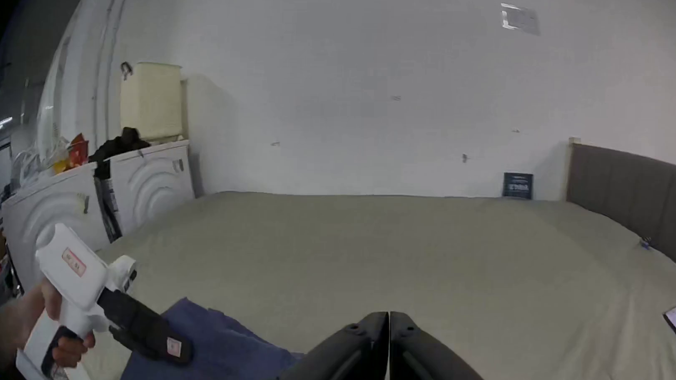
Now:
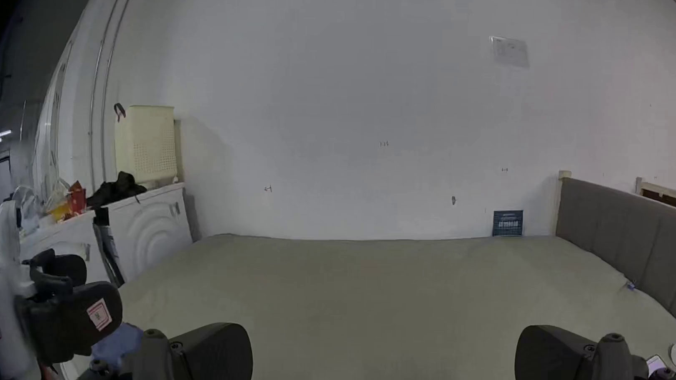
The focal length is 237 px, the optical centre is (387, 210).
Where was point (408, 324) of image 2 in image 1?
[425, 261]
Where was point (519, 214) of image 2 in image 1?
[529, 177]
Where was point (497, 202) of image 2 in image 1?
[507, 164]
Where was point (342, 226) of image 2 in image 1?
[350, 181]
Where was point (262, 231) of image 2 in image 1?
[267, 188]
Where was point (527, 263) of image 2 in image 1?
[540, 218]
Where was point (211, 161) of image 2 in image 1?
[218, 119]
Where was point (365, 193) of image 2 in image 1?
[375, 147]
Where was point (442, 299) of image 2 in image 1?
[458, 241]
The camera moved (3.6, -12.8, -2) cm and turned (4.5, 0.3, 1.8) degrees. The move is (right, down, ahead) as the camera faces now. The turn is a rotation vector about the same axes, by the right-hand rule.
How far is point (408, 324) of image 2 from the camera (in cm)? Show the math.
Same point in image 1: (425, 261)
Lens distortion: too large to triangulate
Depth by eye ≈ 55.0 cm
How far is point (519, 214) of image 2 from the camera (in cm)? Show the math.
Same point in image 1: (529, 177)
Lens distortion: too large to triangulate
Depth by eye ≈ 114.1 cm
